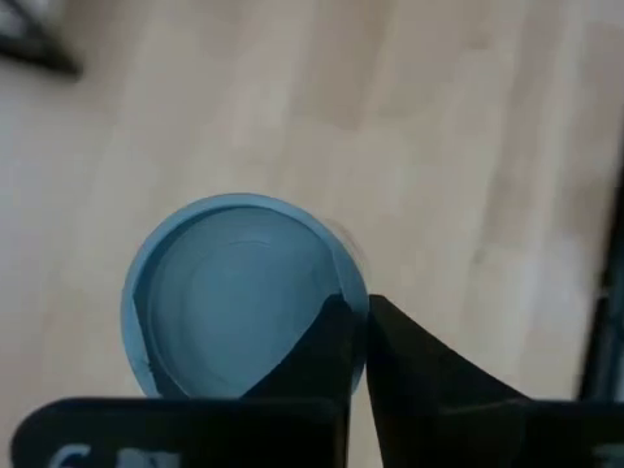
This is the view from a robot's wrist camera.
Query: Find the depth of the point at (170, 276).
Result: 12 cm
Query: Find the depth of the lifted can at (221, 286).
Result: 12 cm
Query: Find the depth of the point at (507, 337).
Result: 29 cm
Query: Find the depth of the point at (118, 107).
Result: 25 cm
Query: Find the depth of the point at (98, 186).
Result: 25 cm
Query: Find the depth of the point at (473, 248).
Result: 29 cm
